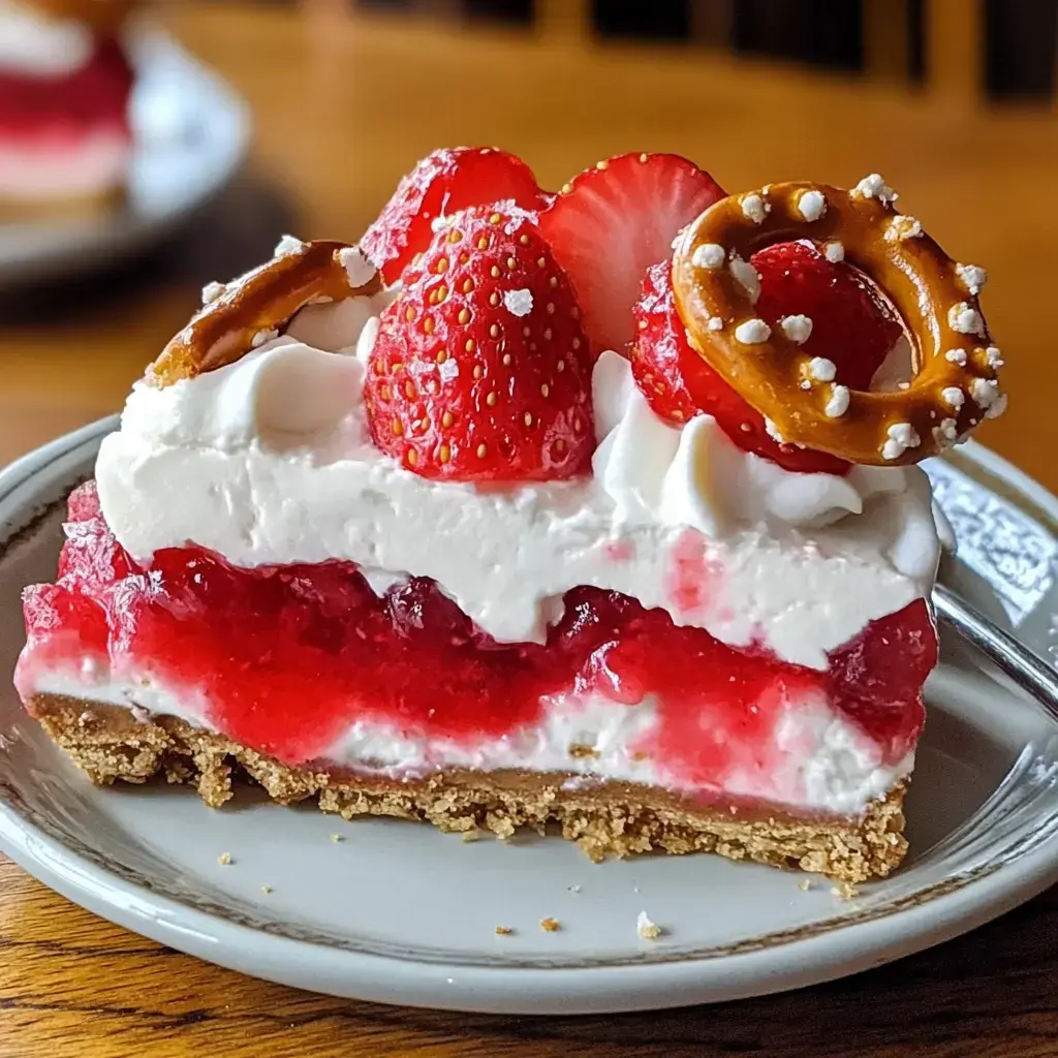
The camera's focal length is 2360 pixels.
From this photo, how wide is the slice of layered dessert at (535, 520)? Report lengths in centimetres. Roughly is fine. Tell me briefly.
The real width of the slice of layered dessert at (535, 520) is roughly 13 cm.

I'm about to grab the fresh strawberry at (483, 359). How wide is it? Report lengths in centimetres. Roughly is fine. Tell me briefly.
To fit around the fresh strawberry at (483, 359), the fingers should spread 3 cm.

Along its longest axis, how long is the pretzel at (814, 380)? Report lengths in centimetres. Roughly is fine. Tell me briefly.
The object referred to as the pretzel at (814, 380) is roughly 4 cm long.

